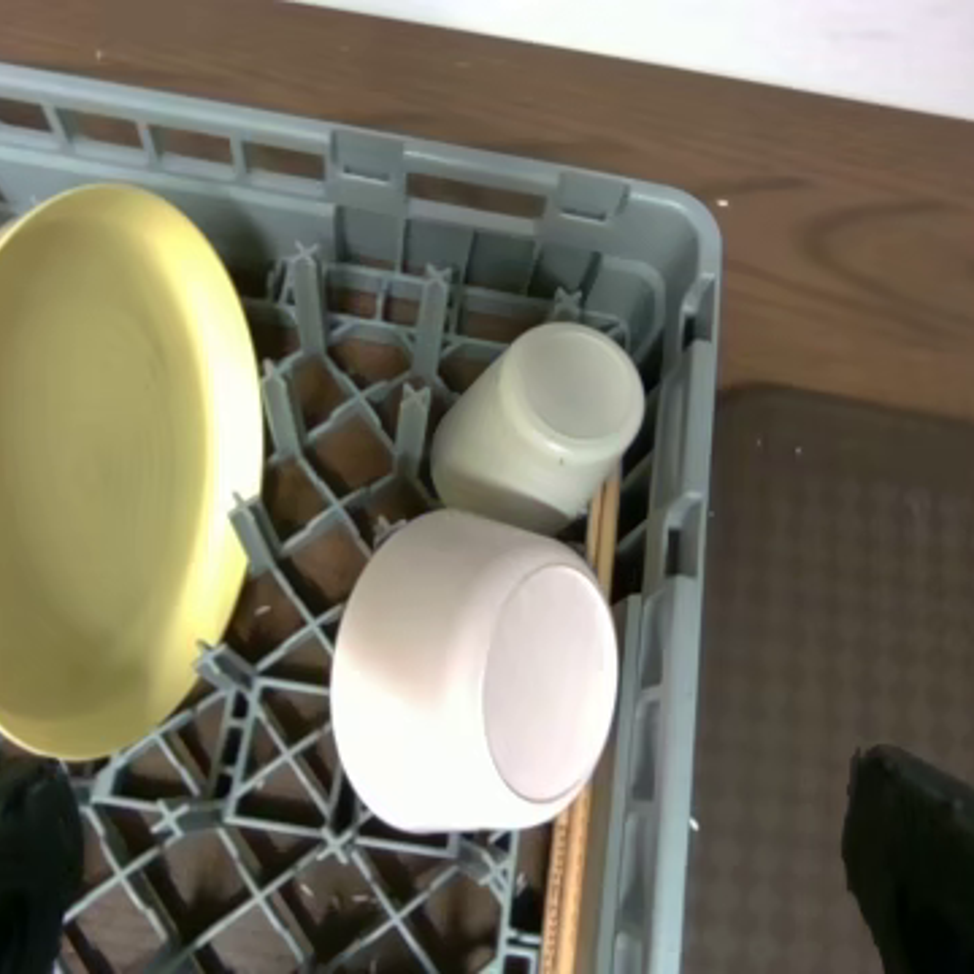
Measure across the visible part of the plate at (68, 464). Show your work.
True size ~ 17.3 cm
Edges: (21, 744), (125, 185)
Size in pixels = sqrt((125 - 21)**2 + (744 - 185)**2) = 569 px
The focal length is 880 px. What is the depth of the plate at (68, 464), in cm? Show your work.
Depth = focal length * true size / size in pixels = 880 * 17.3 / 569 = 26.8 cm
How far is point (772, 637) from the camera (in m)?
0.407
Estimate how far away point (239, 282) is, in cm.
43.9
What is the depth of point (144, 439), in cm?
32.9
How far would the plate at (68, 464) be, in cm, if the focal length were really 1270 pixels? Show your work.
Depth = focal length * true size / size in pixels = 1270 * 17.3 / 569 = 38.6 cm
